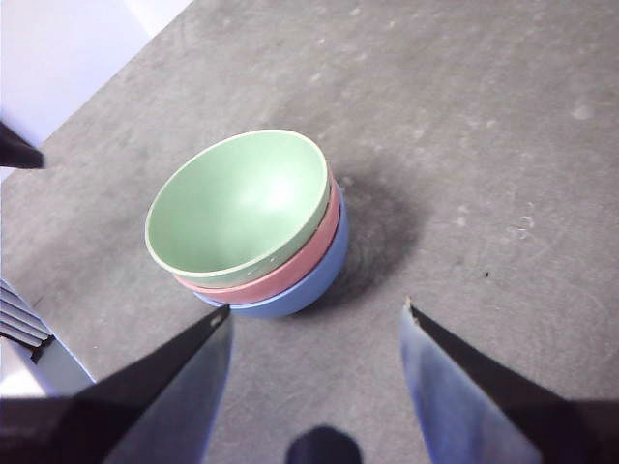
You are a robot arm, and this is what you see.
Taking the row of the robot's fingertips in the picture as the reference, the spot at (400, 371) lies below it.
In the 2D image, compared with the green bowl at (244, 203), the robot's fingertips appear lower.
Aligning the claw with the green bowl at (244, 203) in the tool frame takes 6.7 centimeters left and 5.0 centimeters down.
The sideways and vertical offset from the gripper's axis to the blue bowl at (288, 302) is 2.0 centimeters left and 8.9 centimeters down.
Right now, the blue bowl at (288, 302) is 18.3 centimeters from the gripper tips.
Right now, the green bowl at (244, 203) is 28.4 centimeters from the gripper tips.
